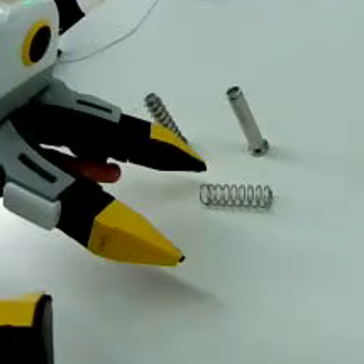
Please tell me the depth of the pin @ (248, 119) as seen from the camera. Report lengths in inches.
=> 9.7 inches
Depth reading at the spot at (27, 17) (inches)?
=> 6.5 inches
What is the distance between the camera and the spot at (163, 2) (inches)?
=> 26.1 inches
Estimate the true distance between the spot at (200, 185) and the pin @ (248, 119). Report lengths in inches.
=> 2.5 inches
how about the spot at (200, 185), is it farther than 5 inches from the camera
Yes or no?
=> Yes
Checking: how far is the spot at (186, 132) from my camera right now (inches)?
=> 12.9 inches
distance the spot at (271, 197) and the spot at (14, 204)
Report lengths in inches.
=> 6.2 inches
